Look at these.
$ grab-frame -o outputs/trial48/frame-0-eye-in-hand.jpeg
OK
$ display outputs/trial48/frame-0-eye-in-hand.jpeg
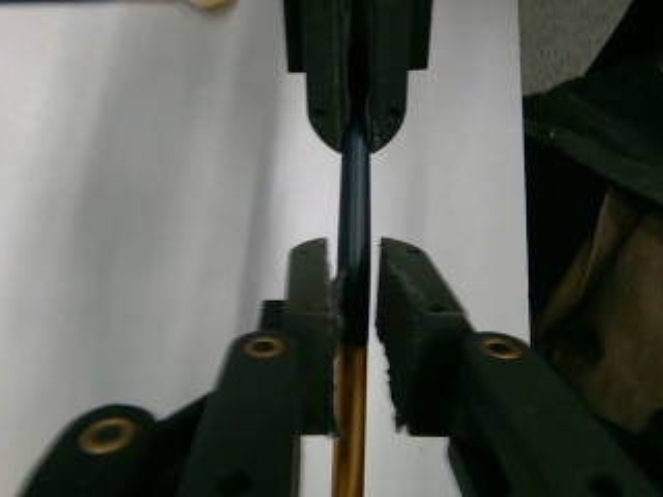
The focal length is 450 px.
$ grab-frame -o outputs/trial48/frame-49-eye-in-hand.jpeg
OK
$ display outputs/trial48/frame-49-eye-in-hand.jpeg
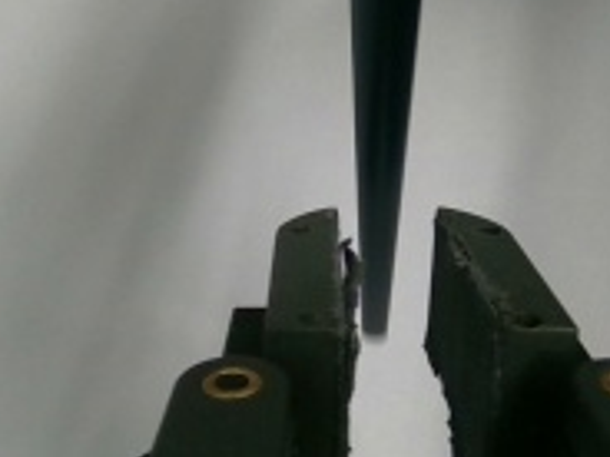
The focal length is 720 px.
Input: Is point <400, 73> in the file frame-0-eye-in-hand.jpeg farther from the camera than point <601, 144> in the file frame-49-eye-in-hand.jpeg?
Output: No.
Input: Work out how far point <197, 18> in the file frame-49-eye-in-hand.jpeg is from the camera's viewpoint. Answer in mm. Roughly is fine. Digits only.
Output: 233
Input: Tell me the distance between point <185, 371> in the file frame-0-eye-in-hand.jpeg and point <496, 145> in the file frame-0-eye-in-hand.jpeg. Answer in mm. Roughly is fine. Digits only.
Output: 166
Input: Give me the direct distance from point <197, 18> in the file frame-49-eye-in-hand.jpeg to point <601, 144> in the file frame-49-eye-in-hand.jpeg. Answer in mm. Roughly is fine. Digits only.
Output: 134
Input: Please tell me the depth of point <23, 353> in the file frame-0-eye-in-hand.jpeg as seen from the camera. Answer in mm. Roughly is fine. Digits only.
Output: 169
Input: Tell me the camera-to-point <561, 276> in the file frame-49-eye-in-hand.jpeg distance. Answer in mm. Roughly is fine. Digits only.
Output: 197
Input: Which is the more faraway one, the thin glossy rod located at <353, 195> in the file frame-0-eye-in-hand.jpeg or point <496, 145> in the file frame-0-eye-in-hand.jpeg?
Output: point <496, 145> in the file frame-0-eye-in-hand.jpeg
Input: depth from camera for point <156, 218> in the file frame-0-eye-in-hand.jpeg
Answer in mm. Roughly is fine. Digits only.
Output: 185
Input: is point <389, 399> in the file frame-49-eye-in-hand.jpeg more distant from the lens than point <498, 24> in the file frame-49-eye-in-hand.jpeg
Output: No.
